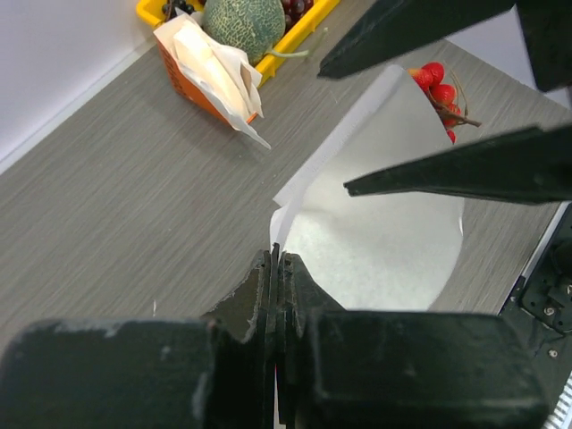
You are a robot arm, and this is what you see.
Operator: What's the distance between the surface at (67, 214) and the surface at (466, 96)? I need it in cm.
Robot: 67.3 cm
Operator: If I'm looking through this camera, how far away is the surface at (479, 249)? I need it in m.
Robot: 0.509 m
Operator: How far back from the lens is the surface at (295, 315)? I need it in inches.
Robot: 3.1 in
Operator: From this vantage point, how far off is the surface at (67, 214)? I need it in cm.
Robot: 51.2 cm
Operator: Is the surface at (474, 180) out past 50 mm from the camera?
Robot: yes
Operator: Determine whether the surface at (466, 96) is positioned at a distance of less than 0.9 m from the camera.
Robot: yes
